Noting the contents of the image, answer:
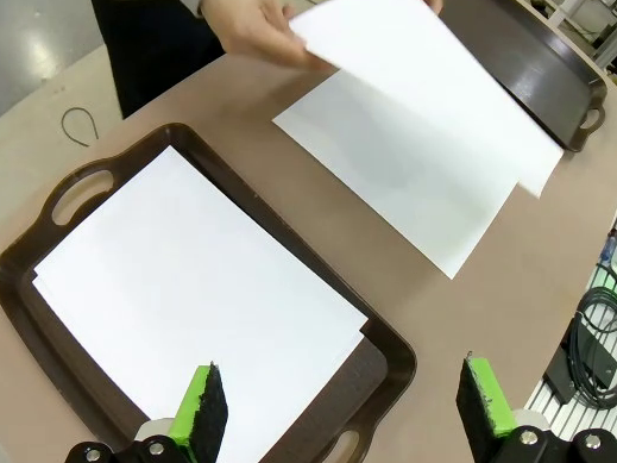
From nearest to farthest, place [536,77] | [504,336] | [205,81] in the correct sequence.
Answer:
[504,336] → [205,81] → [536,77]

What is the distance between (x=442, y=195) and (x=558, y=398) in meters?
0.420

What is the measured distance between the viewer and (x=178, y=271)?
16.98 inches

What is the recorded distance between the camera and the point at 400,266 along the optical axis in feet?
1.596

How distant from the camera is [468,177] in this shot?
1.819ft

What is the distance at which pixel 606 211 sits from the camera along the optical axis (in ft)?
1.963

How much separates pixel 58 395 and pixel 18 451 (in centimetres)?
8.4

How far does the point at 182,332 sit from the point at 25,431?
209 mm

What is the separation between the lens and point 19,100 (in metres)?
1.452

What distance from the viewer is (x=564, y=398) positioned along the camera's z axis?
0.603 m

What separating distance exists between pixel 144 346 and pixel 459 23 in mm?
713

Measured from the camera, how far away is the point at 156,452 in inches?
3.60

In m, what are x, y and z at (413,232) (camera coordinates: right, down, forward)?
(0.126, 0.001, 0.506)

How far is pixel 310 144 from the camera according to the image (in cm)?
52.4

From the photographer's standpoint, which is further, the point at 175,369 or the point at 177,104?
the point at 177,104

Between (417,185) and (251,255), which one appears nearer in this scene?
(251,255)

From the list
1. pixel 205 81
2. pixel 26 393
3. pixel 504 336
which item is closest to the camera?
pixel 26 393

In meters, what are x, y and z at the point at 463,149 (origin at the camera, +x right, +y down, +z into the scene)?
(0.217, -0.116, 0.572)

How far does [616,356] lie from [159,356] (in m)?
0.806

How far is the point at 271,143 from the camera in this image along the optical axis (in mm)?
515

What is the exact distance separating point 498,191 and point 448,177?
8.1 centimetres

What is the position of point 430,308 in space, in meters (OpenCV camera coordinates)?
(0.140, 0.089, 0.474)
